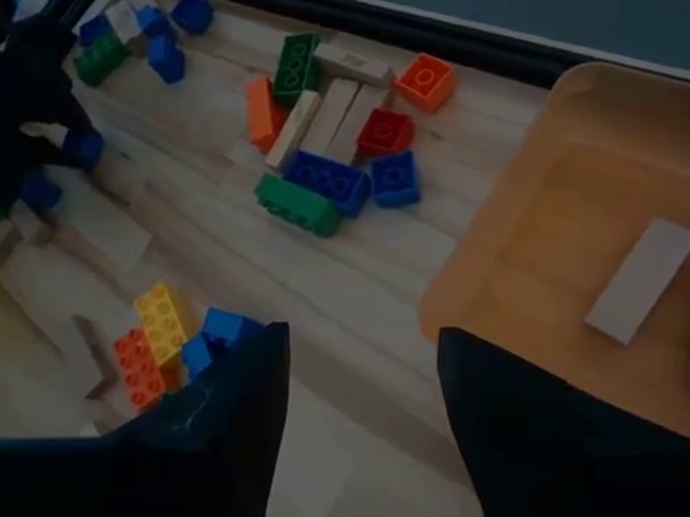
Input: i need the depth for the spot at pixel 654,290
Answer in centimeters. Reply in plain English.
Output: Measured from the camera, the spot at pixel 654,290 is 26.8 cm away.
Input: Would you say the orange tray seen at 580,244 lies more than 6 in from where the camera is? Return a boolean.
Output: True
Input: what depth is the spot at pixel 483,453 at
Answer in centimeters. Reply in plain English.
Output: The distance from the camera to the spot at pixel 483,453 is 8.5 cm.
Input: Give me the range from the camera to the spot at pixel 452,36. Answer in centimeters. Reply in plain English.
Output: The depth of the spot at pixel 452,36 is 37.2 cm.
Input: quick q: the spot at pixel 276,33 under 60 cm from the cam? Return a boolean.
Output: True
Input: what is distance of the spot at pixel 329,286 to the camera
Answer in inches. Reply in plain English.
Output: Measured from the camera, the spot at pixel 329,286 is 13.8 in away.
